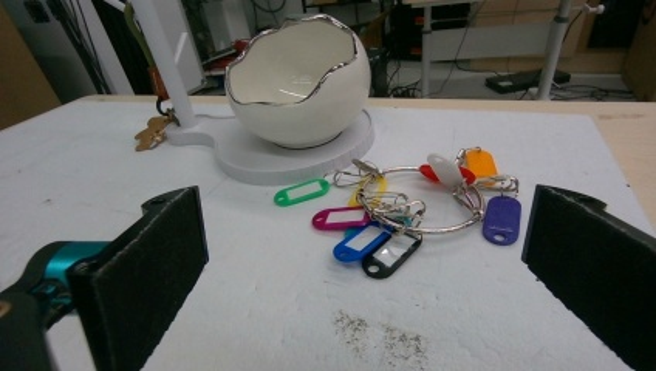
Considering true physical size, which is larger: the bowl at pixel column 299, row 73 or the blue tag at pixel column 502, row 220?

the bowl

To move the bowl at pixel column 299, row 73 onto the spot where the blue tag at pixel column 502, row 220 is, which way and how far in camera left/right, up/down and forward/back?

5.7 inches to the right / 5.6 inches down / 5.3 inches back

